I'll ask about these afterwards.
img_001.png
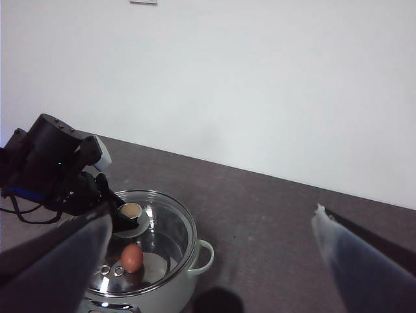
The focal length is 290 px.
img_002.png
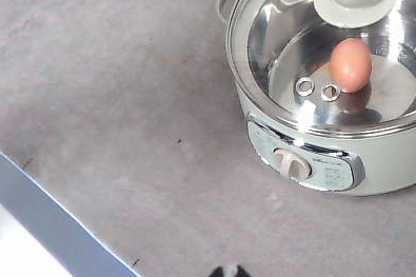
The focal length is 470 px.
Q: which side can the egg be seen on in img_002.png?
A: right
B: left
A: A
